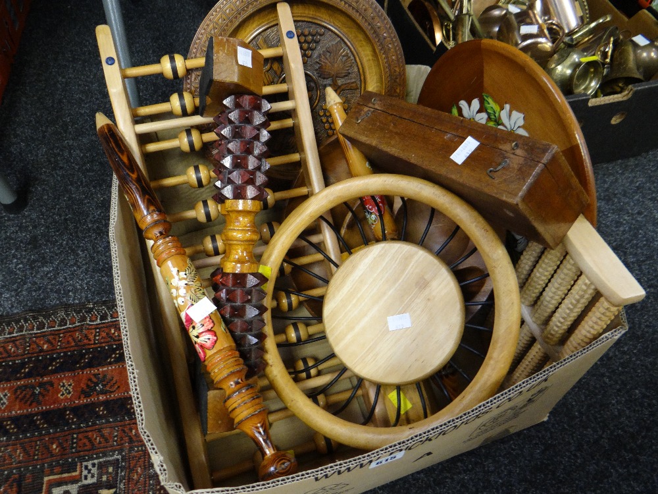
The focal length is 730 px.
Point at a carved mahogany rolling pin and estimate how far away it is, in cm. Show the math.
Pixel: (193, 303)
Endpoints: (99, 113), (280, 474)
Size in the image = sqrt((280 - 99)^2 + (474 - 113)^2) = 404 px
True size: about 39.2 cm
Distance from the camera = focal length * true size / size in the image = 730 * 39.2 / 404 = 70.8 cm
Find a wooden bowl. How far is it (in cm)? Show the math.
Pixel: (516, 92)
Endpoints: (447, 53), (593, 171)
Size in the image = sqrt((593 - 447)^2 + (171 - 53)^2) = 188 px
True size: about 19.9 cm
Distance from the camera = focal length * true size / size in the image = 730 * 19.9 / 188 = 77.3 cm
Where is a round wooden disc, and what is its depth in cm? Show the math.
Pixel: (393, 313)
Endpoints: (375, 244), (412, 382)
Size in the image = sqrt((412 - 375)^2 + (382 - 244)^2) = 143 px
True size: about 15.1 cm
Distance from the camera = focal length * true size / size in the image = 730 * 15.1 / 143 = 77.1 cm
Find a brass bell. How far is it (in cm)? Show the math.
Pixel: (621, 70)
Endpoints: (613, 93), (631, 41)
Size in the image = sqrt((631 - 613)^2 + (93 - 41)^2) = 55 px
True size: about 8.2 cm
Distance from the camera = focal length * true size / size in the image = 730 * 8.2 / 55 = 108.8 cm
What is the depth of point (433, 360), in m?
0.764
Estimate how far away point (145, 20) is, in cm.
127.8
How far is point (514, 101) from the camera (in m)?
0.780
